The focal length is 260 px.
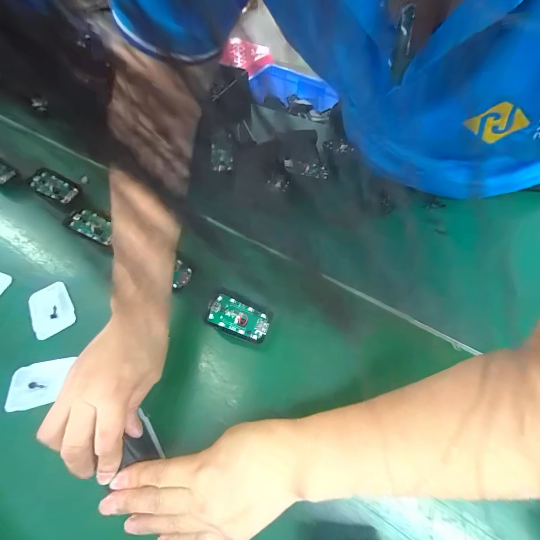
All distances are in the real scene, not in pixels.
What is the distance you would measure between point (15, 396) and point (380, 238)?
0.46m

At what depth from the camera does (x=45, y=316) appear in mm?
311

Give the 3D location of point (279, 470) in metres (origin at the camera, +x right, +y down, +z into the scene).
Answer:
(0.007, 0.148, 0.195)

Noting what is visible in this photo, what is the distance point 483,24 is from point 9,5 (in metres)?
0.73

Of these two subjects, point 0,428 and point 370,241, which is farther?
point 0,428

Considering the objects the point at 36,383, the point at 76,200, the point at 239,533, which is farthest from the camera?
the point at 76,200

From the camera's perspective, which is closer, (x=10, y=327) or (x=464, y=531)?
(x=464, y=531)

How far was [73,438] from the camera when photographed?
0.19 meters

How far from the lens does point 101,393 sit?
0.645 feet

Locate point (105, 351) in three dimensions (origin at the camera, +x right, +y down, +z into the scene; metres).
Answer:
(-0.138, 0.068, 0.221)

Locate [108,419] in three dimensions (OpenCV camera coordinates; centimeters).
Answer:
(-11.9, 11.0, 19.4)

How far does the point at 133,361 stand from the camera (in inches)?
8.64

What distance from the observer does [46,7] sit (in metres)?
0.47

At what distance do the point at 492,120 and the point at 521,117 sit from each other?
0.043ft

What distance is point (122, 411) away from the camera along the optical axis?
20.2 cm

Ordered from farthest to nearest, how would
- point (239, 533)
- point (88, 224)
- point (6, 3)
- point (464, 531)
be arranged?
point (6, 3), point (88, 224), point (464, 531), point (239, 533)

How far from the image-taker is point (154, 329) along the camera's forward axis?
0.24m

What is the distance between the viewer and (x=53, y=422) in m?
0.20

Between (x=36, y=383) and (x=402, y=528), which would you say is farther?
(x=36, y=383)

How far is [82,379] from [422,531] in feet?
0.98

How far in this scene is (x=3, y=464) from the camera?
0.48 meters

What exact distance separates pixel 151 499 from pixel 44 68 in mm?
710

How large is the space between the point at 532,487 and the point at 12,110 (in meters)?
0.83
